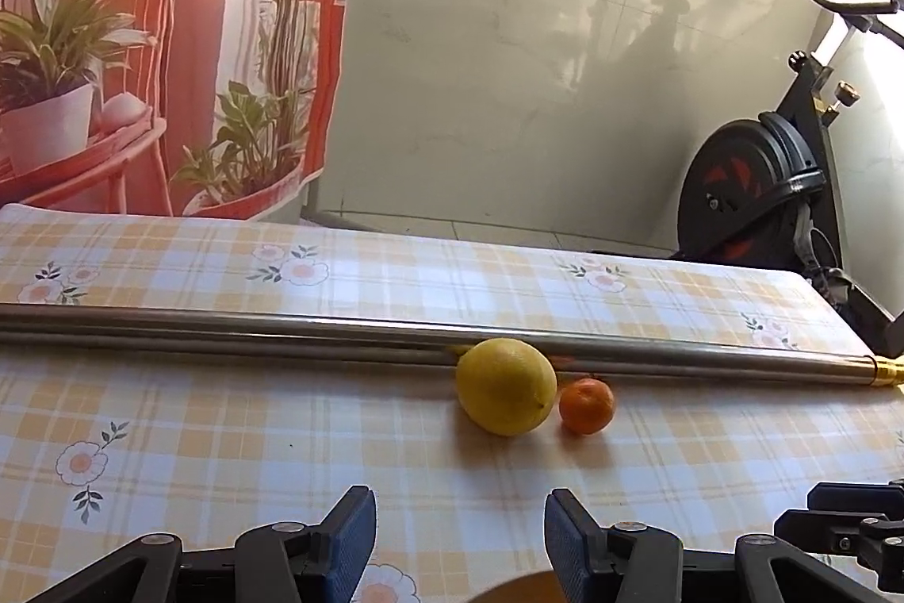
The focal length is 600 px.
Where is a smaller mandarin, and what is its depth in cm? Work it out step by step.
Pixel: (587, 405)
Endpoints: (559, 412), (616, 399)
Span in the image = √((616 − 559)² + (412 − 399)²) = 58 px
Actual span ≈ 3.7 cm
Depth = focal length × actual span / span in the image = 600 × 3.7 / 58 = 38.3 cm
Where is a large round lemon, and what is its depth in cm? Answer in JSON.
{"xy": [506, 385], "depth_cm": 33.2}
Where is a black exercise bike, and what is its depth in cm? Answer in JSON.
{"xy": [786, 190], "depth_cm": 107.5}
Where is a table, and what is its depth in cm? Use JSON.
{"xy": [72, 396], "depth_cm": 30.7}
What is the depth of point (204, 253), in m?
0.448
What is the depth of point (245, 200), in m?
1.011
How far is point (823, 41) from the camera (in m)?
0.959
